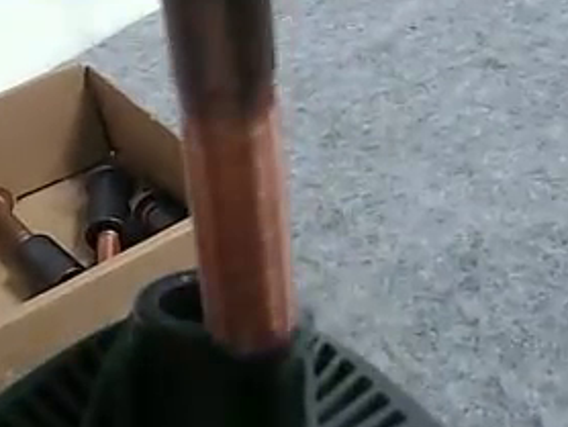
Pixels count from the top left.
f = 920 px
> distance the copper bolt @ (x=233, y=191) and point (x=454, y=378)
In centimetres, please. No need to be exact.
20 centimetres
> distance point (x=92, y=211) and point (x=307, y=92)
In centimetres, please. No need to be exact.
13 centimetres
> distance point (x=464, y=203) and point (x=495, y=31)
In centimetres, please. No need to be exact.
15 centimetres
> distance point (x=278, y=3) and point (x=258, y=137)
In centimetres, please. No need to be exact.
49 centimetres
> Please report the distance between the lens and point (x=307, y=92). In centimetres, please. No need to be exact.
46 centimetres
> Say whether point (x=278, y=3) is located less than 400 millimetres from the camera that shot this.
No
